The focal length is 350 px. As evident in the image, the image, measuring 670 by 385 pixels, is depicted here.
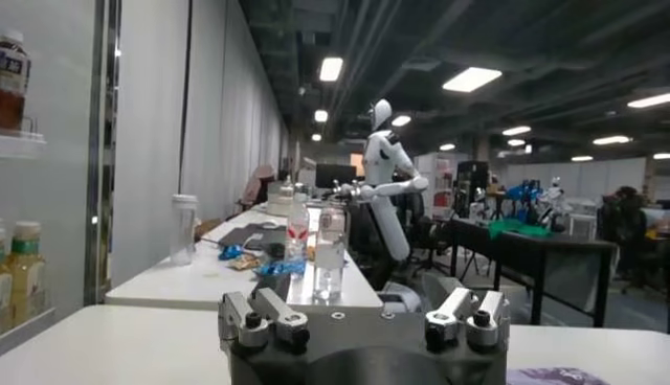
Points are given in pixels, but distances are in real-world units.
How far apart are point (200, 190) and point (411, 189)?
2388 millimetres

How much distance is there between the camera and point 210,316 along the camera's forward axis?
64.5 centimetres

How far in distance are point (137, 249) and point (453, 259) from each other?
2698 millimetres

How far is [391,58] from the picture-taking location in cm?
650.4

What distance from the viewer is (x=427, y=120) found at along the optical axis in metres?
8.229

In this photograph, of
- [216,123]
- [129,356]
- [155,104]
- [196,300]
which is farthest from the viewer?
[216,123]

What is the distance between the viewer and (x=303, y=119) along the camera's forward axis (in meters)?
8.463

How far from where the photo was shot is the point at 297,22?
5.412 meters

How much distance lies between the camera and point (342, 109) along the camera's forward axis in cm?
801.2

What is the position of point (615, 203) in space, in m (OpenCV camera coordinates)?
(3.468, 0.068, 4.237)

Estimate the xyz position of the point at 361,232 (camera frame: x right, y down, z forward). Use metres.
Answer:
(0.249, 0.328, 3.274)

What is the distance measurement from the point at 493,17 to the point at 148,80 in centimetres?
483.0

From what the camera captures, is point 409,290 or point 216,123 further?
point 216,123

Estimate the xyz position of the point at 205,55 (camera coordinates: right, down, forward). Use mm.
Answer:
(-1323, -1448, 3502)

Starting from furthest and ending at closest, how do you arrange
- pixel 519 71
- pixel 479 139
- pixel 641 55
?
pixel 479 139, pixel 519 71, pixel 641 55

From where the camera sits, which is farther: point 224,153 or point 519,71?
point 519,71

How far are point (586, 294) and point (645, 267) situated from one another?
2240 millimetres

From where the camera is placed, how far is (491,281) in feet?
12.812

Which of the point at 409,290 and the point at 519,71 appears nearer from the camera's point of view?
the point at 409,290

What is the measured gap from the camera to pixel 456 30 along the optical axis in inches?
214.61

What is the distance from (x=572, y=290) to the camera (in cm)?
249.5

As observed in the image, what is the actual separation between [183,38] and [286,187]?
171.9cm

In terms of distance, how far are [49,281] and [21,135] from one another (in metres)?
0.309
